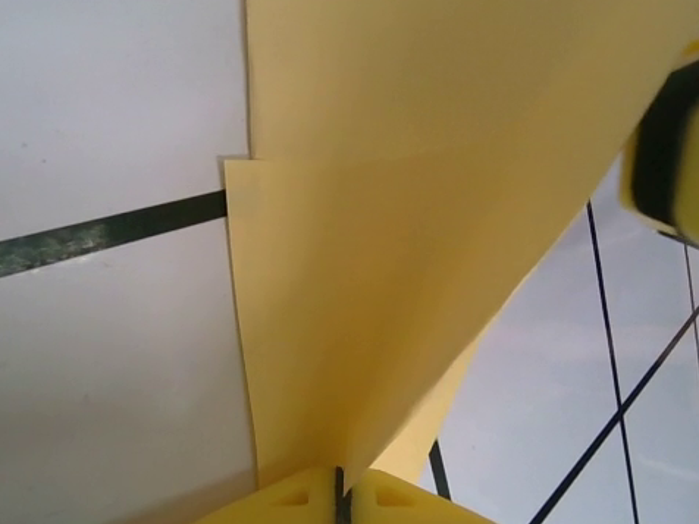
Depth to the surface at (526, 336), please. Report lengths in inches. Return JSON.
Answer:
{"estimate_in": 6.0}
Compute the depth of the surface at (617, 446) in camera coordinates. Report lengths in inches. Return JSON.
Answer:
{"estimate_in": 7.6}
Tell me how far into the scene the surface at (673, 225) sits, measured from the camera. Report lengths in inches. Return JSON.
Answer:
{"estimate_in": 2.6}
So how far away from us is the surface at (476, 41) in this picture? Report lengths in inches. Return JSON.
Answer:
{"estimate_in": 3.6}
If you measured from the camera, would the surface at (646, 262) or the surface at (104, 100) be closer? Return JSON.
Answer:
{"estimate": "surface at (104, 100)"}
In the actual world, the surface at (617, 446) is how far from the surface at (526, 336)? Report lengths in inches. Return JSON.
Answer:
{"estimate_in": 2.9}
